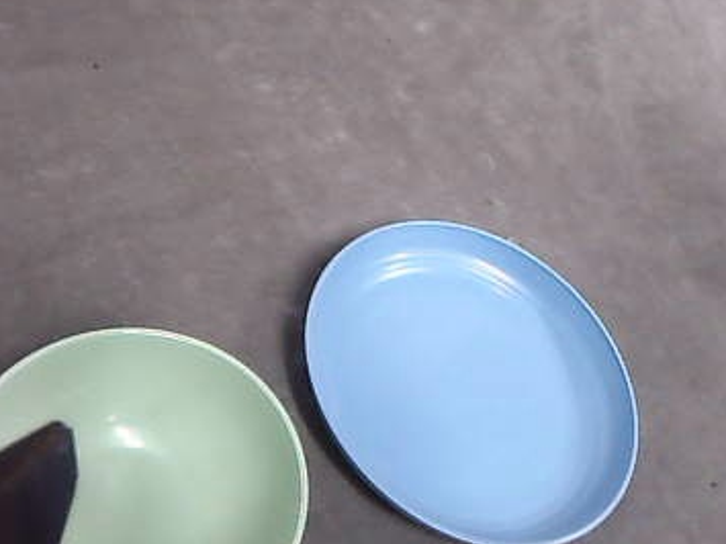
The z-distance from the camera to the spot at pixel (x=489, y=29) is 77 cm.
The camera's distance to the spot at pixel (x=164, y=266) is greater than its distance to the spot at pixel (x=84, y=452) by 8 cm.
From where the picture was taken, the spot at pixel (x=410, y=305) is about 54 cm away.
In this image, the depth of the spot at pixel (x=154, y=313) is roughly 49 cm.
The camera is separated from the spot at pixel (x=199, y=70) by 61 cm.
